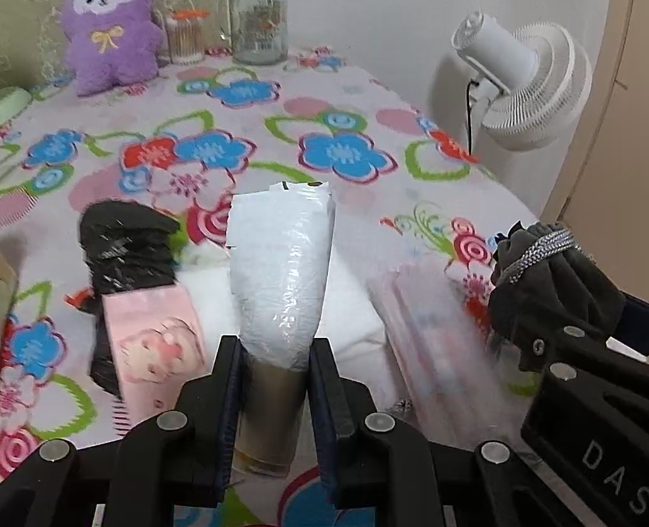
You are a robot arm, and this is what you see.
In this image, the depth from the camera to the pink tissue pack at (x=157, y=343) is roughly 0.15 meters.
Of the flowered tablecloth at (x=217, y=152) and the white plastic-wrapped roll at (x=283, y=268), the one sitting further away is the flowered tablecloth.
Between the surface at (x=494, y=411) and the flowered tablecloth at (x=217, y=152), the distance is 0.28 meters.
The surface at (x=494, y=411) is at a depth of 0.17 meters.
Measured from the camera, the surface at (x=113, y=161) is 0.29 meters away.
